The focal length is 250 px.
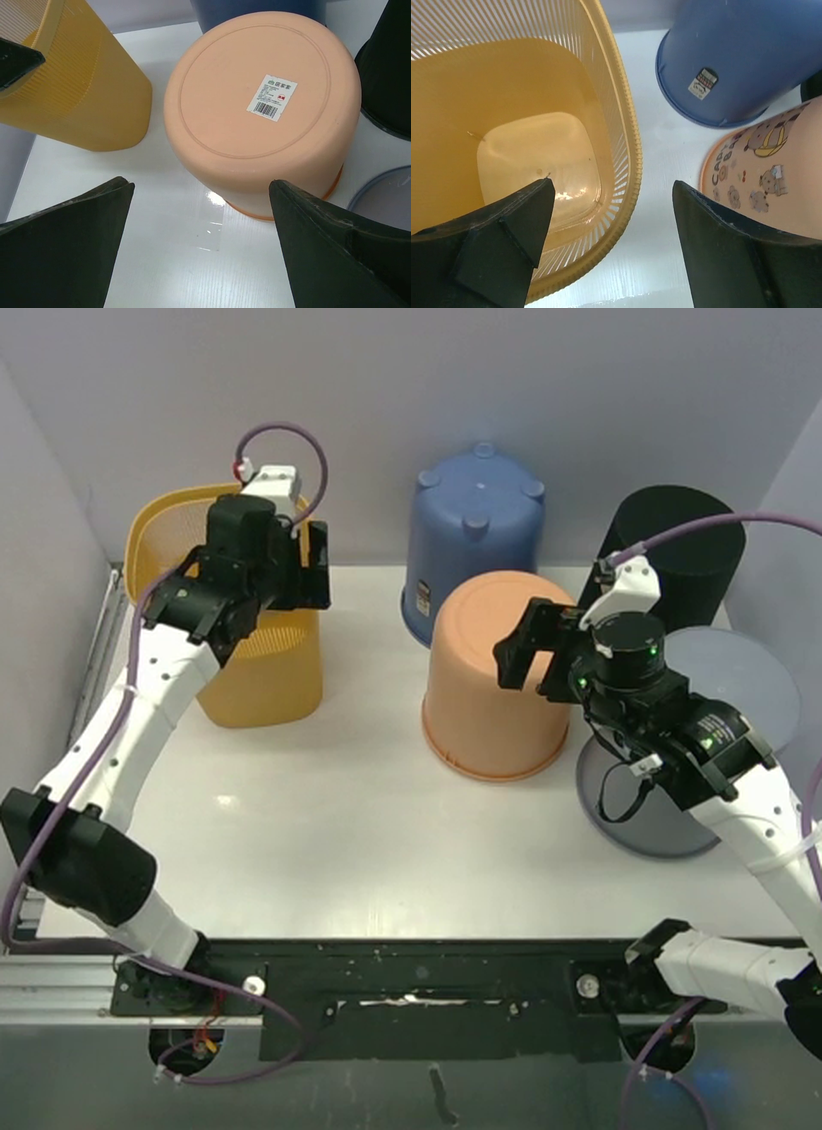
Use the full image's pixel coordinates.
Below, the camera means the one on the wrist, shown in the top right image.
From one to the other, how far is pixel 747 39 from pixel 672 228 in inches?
11.90

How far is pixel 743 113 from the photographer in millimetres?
416

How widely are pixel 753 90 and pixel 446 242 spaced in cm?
37.7

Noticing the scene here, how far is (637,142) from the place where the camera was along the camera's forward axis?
146mm

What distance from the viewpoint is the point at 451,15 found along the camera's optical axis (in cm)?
22.2

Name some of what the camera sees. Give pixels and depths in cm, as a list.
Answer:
- table (663, 155): 45.4 cm

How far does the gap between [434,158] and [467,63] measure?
0.128 m

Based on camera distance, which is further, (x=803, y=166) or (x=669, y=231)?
(x=669, y=231)

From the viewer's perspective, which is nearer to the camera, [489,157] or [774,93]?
[774,93]

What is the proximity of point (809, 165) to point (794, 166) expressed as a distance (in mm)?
14

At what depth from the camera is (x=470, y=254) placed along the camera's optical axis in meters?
0.070

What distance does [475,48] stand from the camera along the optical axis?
0.261m

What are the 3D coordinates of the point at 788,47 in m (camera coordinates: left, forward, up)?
(-0.176, 0.258, 0.114)

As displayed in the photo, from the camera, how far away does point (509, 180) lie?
424mm

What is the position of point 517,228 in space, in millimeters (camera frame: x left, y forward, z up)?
(41, 99, -29)

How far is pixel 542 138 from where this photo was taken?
44.0cm

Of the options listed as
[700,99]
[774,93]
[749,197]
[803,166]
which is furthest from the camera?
[700,99]

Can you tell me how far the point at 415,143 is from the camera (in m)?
0.283
